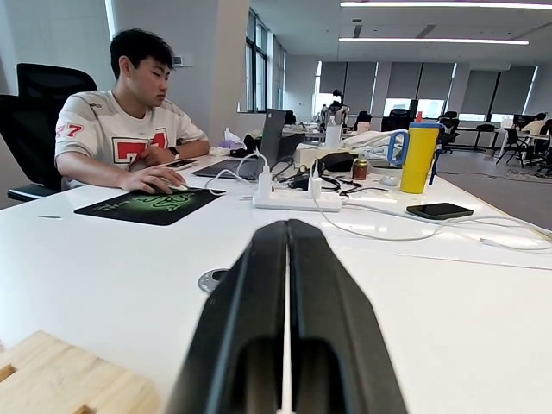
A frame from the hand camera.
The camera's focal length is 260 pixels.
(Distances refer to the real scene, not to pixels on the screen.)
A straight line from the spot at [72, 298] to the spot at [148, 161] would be 94.0 centimetres long.
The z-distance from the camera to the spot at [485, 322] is 29.2 centimetres.
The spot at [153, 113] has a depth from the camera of 115.6 centimetres.
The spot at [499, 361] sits 24.2 centimetres from the camera.
